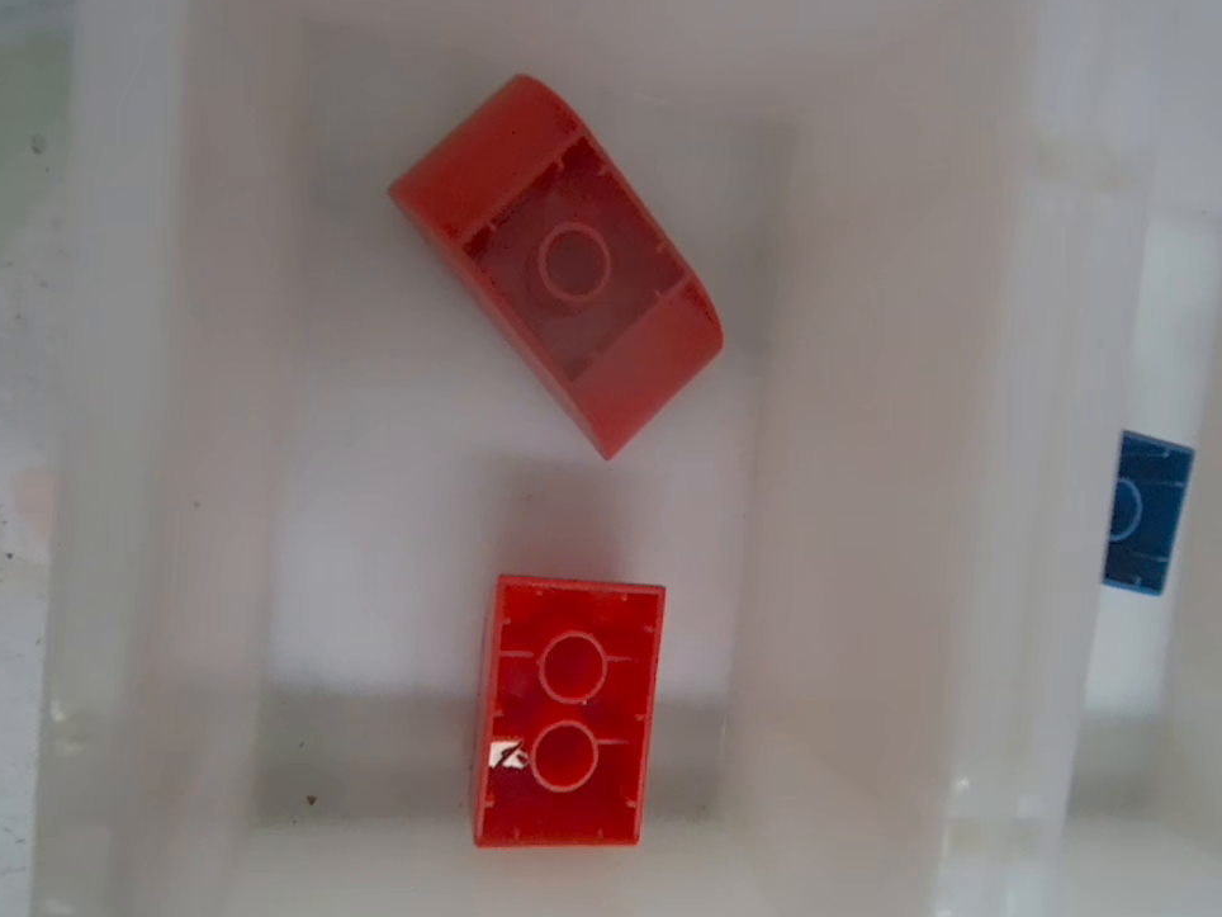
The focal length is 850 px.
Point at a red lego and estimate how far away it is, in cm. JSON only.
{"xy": [517, 195], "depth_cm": 14.8}
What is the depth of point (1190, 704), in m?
0.217
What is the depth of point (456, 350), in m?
0.169
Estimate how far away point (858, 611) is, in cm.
14.0
